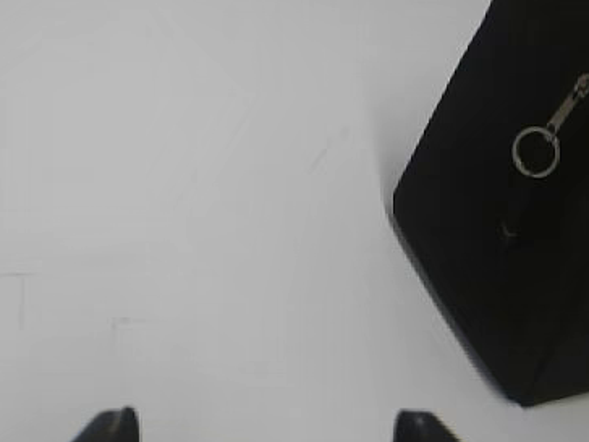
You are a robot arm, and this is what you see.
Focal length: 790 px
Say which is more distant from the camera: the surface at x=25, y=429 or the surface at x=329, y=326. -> The more distant is the surface at x=329, y=326.
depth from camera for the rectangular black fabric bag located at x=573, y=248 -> The camera is 352 mm from the rectangular black fabric bag located at x=573, y=248.
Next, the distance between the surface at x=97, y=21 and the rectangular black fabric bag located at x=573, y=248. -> Around 445 mm.
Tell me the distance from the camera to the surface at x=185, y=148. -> The camera is 543 mm from the surface at x=185, y=148.
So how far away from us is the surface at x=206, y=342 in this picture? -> It's 427 mm away.
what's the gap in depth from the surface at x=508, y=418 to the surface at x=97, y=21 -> 239 mm.
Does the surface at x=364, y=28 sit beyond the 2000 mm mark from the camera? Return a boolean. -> false
